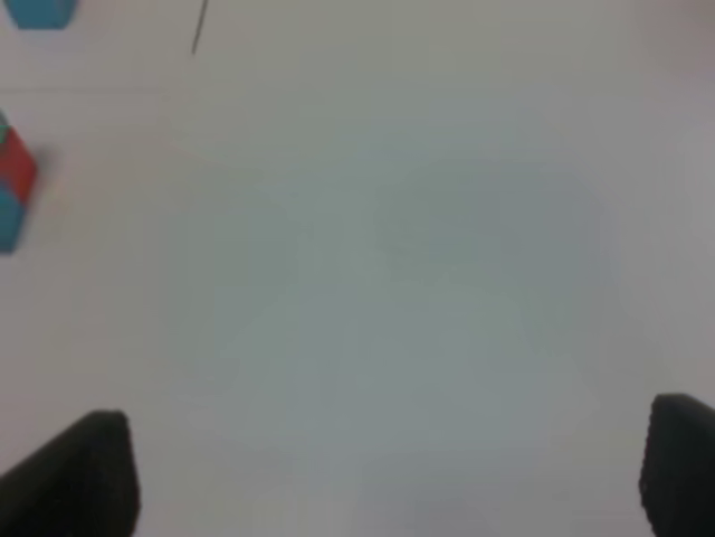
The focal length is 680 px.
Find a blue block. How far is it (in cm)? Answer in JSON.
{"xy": [11, 209], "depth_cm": 46.1}
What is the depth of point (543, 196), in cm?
48.7
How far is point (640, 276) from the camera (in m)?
0.45
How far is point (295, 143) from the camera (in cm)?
51.7
